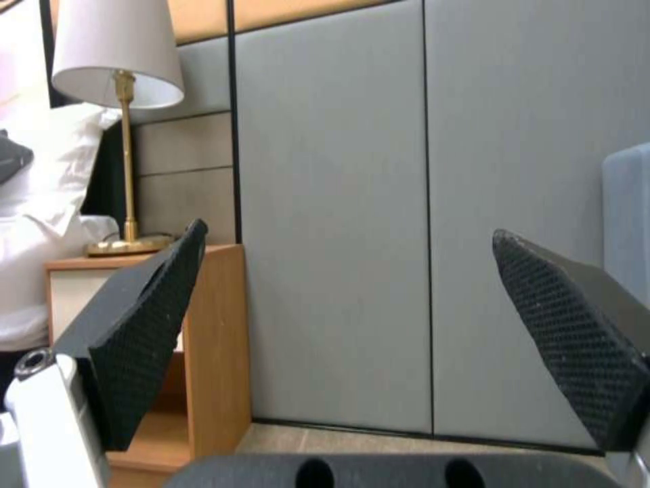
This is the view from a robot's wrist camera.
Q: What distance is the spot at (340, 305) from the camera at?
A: 97.8 centimeters
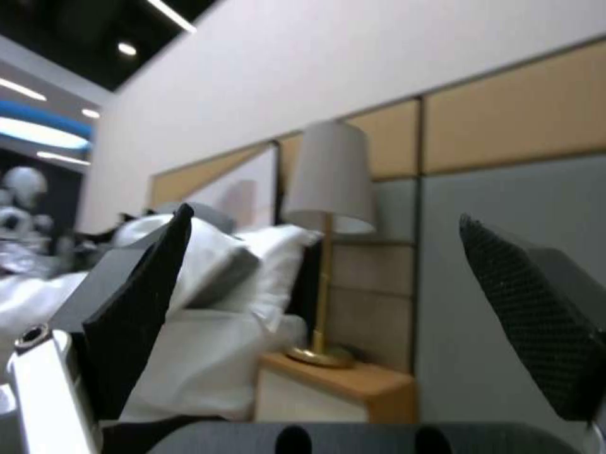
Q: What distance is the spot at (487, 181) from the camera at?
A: 89.7 centimeters
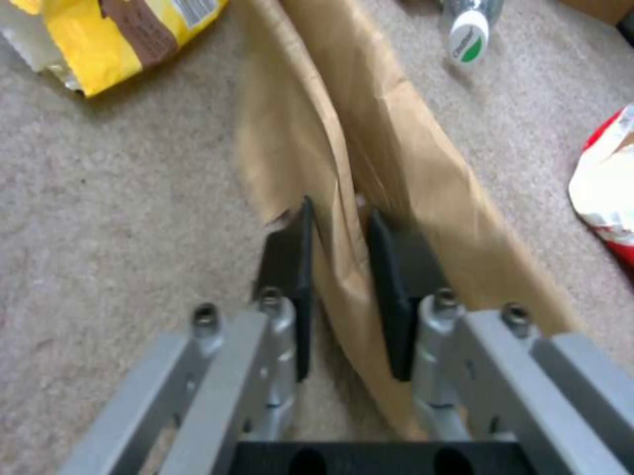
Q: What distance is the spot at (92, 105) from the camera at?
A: 18.0 centimeters
